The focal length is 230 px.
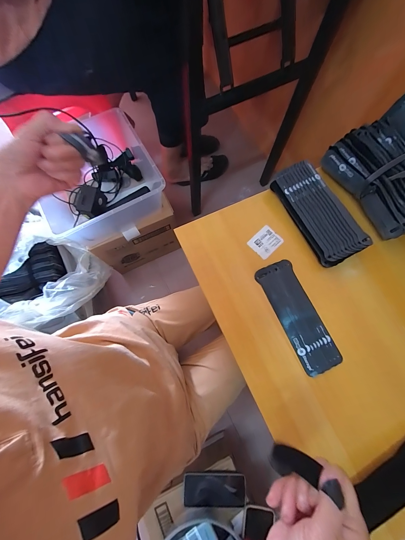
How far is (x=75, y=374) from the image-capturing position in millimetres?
236

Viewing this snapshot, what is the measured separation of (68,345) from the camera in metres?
0.251

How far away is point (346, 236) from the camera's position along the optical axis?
0.412 meters

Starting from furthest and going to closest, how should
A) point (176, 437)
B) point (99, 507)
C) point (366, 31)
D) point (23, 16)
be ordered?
point (366, 31) > point (23, 16) > point (176, 437) > point (99, 507)

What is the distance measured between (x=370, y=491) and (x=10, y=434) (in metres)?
0.467

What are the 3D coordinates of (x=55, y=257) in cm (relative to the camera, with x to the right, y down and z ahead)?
(-46.8, -3.8, 72.0)

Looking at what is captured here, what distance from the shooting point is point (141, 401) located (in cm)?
29.6

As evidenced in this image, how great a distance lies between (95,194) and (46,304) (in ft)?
1.063

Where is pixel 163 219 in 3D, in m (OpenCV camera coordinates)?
(-0.122, -0.159, 0.708)

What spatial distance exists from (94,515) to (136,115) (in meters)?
1.542

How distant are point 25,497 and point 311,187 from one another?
0.530 metres

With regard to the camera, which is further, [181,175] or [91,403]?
[181,175]

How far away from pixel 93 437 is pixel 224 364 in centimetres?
28.7

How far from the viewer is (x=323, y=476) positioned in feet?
0.665

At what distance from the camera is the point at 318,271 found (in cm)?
43.2

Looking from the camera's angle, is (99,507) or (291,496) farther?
(291,496)

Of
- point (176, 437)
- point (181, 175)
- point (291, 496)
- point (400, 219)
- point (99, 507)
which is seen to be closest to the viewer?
point (99, 507)

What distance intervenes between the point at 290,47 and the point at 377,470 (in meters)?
0.853

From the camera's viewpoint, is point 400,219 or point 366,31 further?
point 366,31

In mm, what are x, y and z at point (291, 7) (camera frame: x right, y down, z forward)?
(183, -543, 468)

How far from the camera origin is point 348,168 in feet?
1.388

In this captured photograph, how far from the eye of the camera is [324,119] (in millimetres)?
733

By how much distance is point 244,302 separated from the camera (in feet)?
1.417
